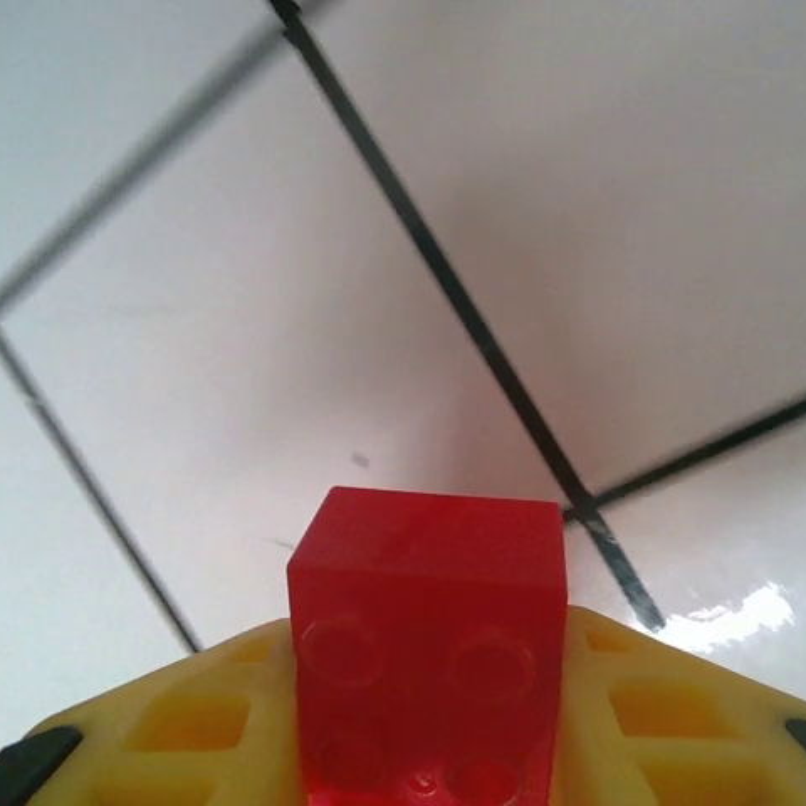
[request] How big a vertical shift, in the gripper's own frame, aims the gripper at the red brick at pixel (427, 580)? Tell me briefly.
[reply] Around 1.3 inches up, I think.
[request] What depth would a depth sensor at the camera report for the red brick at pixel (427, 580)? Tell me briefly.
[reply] 2.2 inches from the camera.
